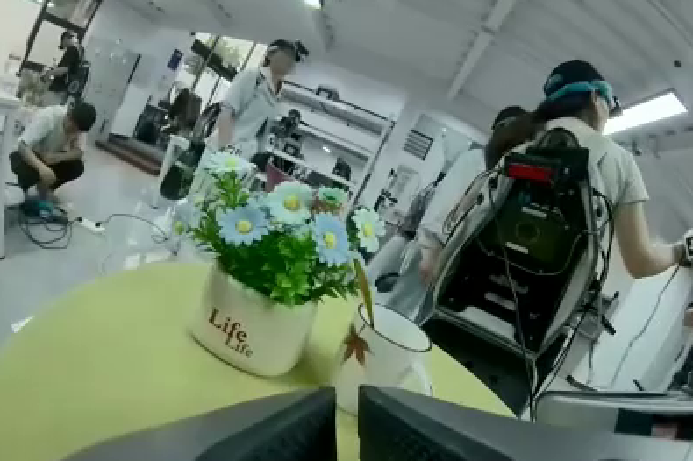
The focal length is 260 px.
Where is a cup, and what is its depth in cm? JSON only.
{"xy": [385, 351], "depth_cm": 21.6}
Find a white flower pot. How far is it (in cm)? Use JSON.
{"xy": [251, 333], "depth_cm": 23.8}
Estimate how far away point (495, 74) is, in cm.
260.7
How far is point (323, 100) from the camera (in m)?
3.337
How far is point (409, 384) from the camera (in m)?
0.217
